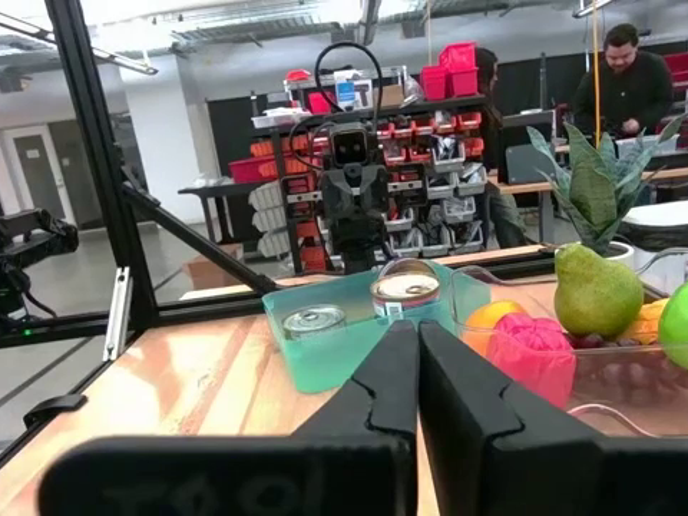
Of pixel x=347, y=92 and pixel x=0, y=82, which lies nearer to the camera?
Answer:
pixel x=347, y=92
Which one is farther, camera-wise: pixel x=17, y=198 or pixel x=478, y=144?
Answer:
pixel x=17, y=198
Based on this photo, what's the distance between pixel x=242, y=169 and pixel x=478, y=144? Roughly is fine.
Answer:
1.8 m
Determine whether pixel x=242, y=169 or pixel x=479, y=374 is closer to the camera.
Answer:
pixel x=479, y=374
